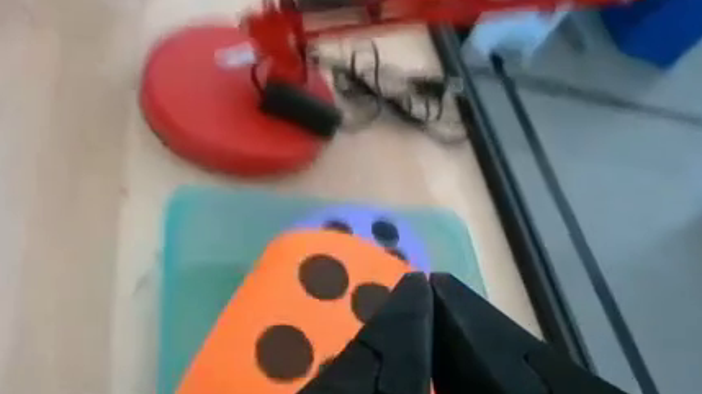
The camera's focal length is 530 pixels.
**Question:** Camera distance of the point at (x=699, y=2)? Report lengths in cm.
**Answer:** approx. 252 cm

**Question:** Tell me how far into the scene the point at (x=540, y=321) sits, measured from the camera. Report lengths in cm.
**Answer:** approx. 41 cm

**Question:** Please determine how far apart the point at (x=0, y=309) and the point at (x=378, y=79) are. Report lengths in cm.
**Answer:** approx. 34 cm

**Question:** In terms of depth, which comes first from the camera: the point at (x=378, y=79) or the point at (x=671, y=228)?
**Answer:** the point at (x=378, y=79)

